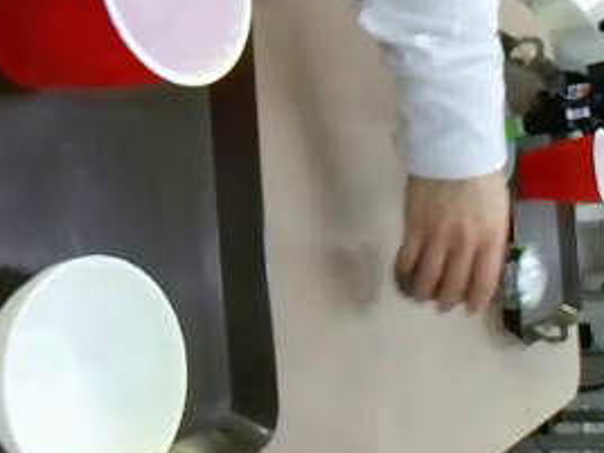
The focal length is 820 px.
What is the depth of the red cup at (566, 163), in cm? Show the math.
True size ≈ 8.2 cm
Opposite edges: (566, 140), (566, 201)
Size in the image = 201 - 140 = 61 px
Depth = focal length * true size / size in the image = 820 * 8.2 / 61 = 110.2 cm
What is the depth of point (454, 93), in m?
0.580
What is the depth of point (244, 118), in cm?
52.9
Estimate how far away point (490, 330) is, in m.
1.039
